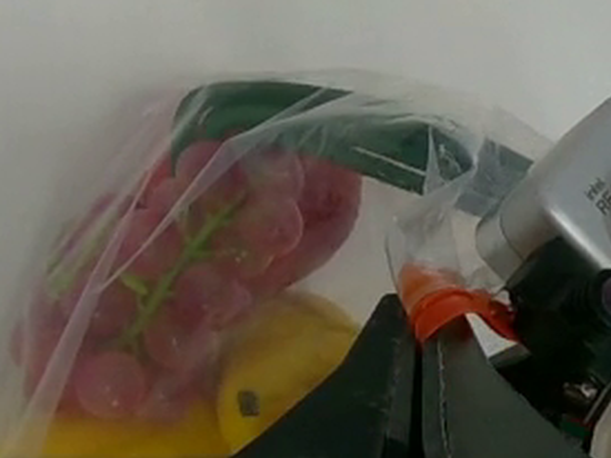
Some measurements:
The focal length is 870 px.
Looking at the spot at pixel <272, 445> and the spot at pixel <76, 45>, the camera sits closer to the spot at pixel <272, 445>.
The range from the camera to the spot at pixel <445, 327> is 4.9 in.
Measured from the camera, the closer of the spot at pixel <405, 12> and the spot at pixel <83, 356> is the spot at pixel <83, 356>.
Along the camera's viewing axis, the spot at pixel <203, 272> is 12.8 in out.
From the lens, the spot at pixel <236, 223> is about 12.9 in away.
